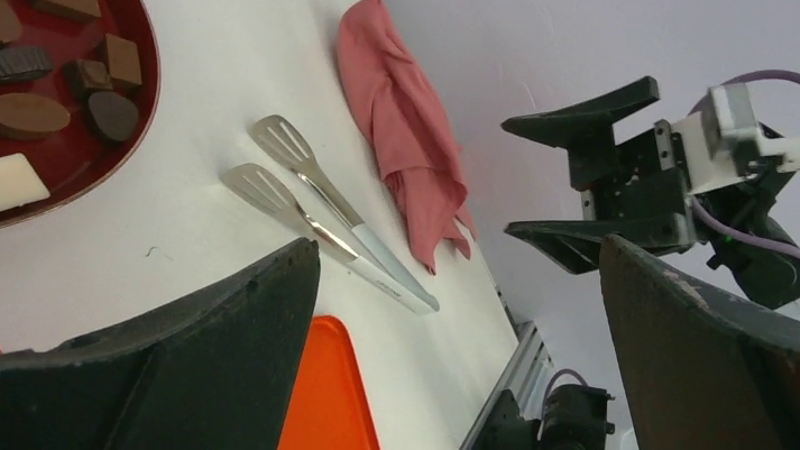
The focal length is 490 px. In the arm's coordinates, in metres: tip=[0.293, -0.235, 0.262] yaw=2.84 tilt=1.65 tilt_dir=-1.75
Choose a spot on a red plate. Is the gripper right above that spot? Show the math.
Red plate: at (73, 161)
Spot straight below the gripper: (51, 427)
Gap right in the image ≈ -0.073 m (measured parallel to the ground, though from here the point appears right of the landing spot)
Gap up in the image ≈ 0.130 m
Image right, in the arm's axes = (cos(yaw), sin(yaw)) = (cos(2.84), sin(2.84)) = (-0.955, 0.297)
Image up, in the arm's axes = (-sin(yaw), cos(yaw)) = (-0.297, -0.955)
Move = gap right × image right + gap up × image up = -0.073 × (-0.955, 0.297) + 0.130 × (-0.297, -0.955) = (0.031, -0.146) m
New position = tip + move = (0.293, -0.235) + (0.031, -0.146) = (0.324, -0.381) m
Length of the move = √(0.031² + (-0.146)²) = 0.149 m
Lined up (within 0.02 m)? 0.149 ≥ 0.02, so no
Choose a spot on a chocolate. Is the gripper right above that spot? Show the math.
Chocolate: at (27, 116)
Spot straight below the gripper: (51, 427)
Gap right in the image ≈ -0.105 m
Gap up in the image ≈ 0.130 m
Image right, in the arm's axes = (cos(yaw), sin(yaw)) = (cos(2.84), sin(2.84)) = (-0.955, 0.297)
Image up, in the arm's axes = (-sin(yaw), cos(yaw)) = (-0.297, -0.955)
Move = gap right × image right + gap up × image up = -0.105 × (-0.955, 0.297) + 0.130 × (-0.297, -0.955) = (0.062, -0.155) m
New position = tip + move = (0.293, -0.235) + (0.062, -0.155) = (0.355, -0.390) m
Length of the move = √(0.062² + (-0.155)²) = 0.167 m
Lined up (within 0.02 m)? 0.167 ≥ 0.02, so no
